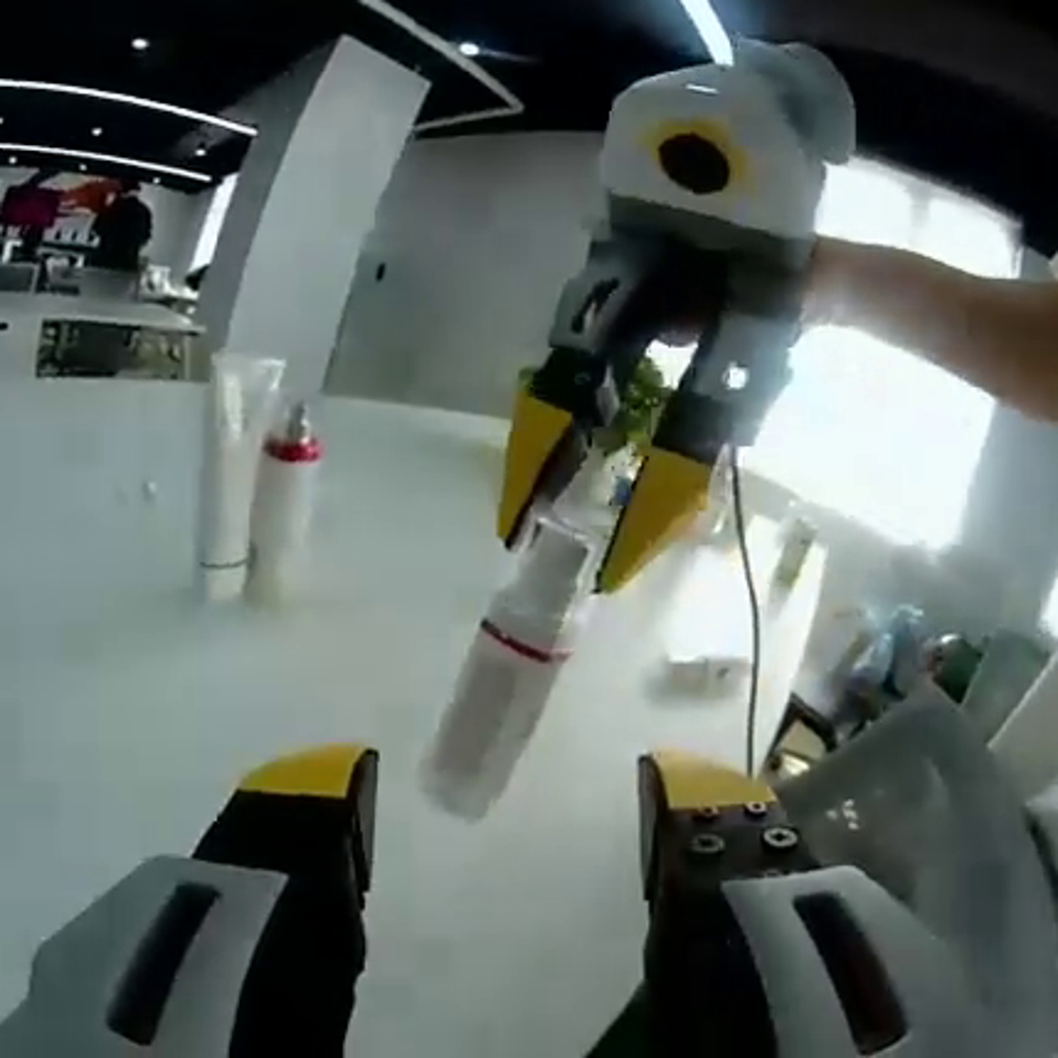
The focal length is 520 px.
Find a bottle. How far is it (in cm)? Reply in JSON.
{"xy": [529, 632], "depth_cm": 16.0}
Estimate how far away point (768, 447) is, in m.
2.129
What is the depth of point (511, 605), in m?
0.163
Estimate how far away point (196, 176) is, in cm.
409.9
